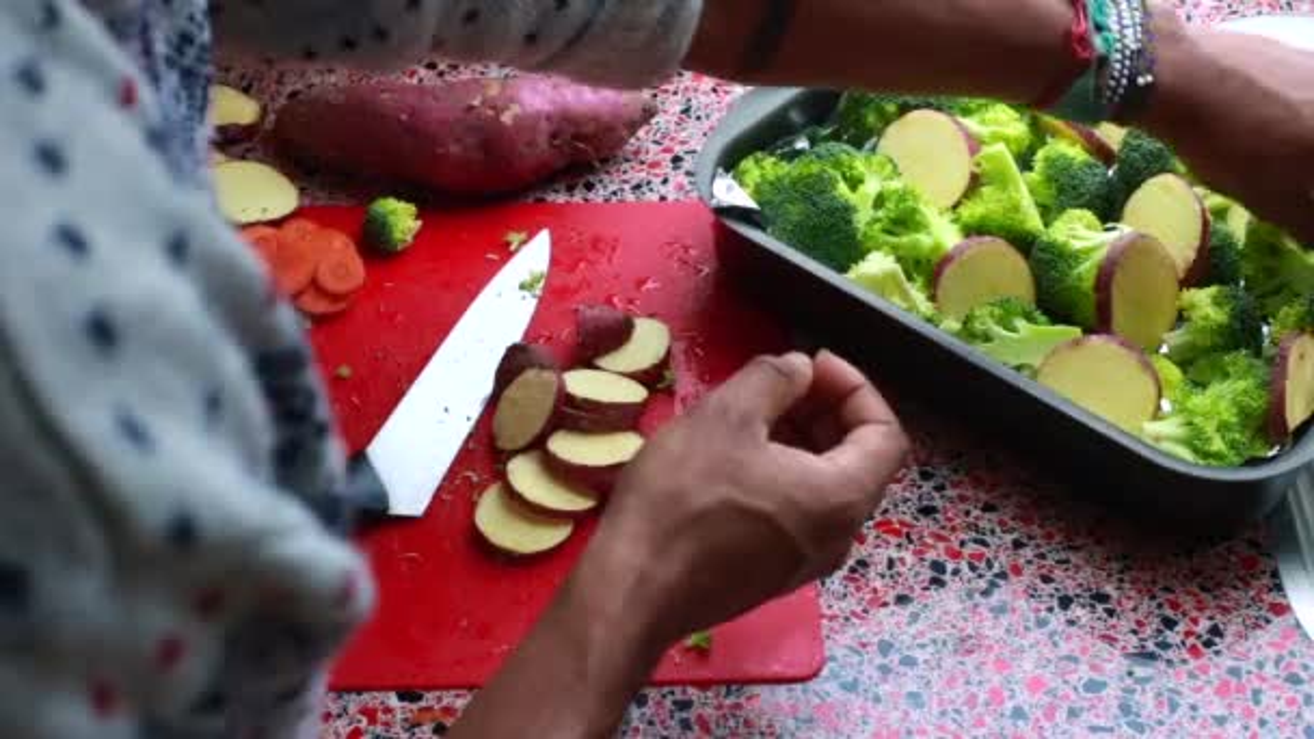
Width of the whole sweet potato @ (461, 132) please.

0.062 m

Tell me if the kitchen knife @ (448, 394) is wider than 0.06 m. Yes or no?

no

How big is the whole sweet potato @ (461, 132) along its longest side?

0.209 m

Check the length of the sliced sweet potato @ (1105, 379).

0.057 m

